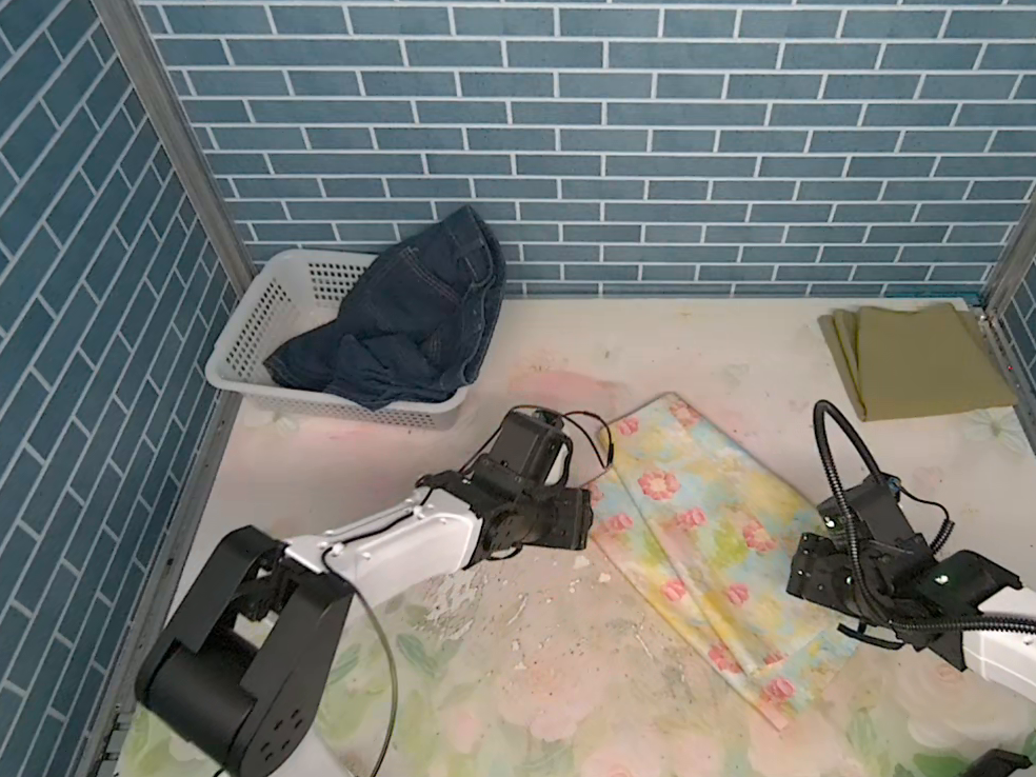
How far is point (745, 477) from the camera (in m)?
1.000
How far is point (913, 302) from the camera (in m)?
1.265
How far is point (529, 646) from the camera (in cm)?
88.9
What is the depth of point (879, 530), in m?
0.659
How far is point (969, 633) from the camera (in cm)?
57.1
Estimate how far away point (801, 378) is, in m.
1.152
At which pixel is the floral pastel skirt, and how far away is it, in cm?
(724, 536), 96.1 cm
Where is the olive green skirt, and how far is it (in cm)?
(936, 359), 113.2 cm
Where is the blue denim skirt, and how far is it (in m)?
(423, 316), 1.165 m
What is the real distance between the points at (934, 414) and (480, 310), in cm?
65.0
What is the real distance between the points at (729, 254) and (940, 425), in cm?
40.0
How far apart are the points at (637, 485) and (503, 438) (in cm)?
31.2
